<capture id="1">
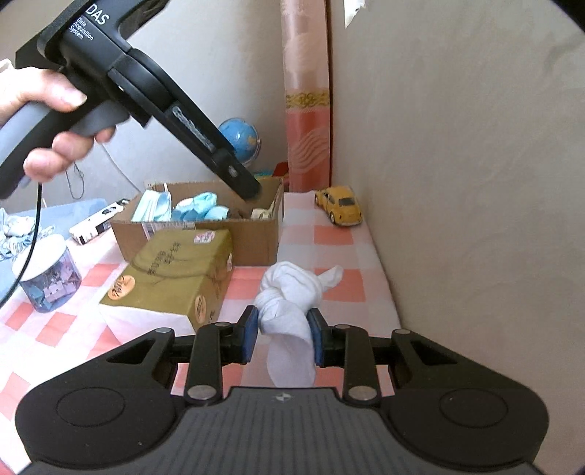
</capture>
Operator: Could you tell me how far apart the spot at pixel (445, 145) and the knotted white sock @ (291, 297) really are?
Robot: roughly 6.0 in
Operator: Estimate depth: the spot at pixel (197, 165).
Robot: roughly 52.2 in
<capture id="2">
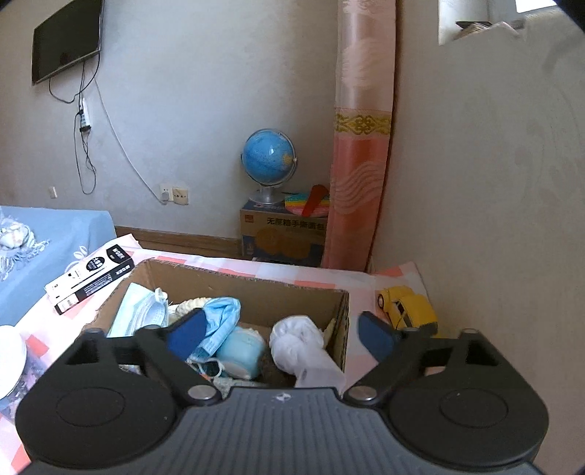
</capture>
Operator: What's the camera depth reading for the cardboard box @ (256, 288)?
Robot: roughly 10.7 in
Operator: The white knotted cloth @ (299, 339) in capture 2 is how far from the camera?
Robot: roughly 8.2 in
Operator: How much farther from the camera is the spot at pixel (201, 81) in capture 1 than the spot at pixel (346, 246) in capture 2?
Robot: 11.4 in
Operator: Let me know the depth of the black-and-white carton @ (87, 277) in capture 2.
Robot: roughly 13.2 in
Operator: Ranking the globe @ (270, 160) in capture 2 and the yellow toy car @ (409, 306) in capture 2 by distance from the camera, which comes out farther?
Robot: the globe
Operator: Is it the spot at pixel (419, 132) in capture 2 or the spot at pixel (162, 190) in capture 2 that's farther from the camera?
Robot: the spot at pixel (162, 190) in capture 2
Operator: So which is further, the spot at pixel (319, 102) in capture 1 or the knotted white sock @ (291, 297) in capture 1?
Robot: the spot at pixel (319, 102) in capture 1
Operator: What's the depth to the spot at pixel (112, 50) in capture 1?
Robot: roughly 3.4 in
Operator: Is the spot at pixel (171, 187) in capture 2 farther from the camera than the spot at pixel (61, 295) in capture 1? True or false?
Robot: true
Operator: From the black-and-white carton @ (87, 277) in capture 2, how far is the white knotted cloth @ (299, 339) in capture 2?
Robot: roughly 13.2 in
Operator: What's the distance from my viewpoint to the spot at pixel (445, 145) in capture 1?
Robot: roughly 6.4 in
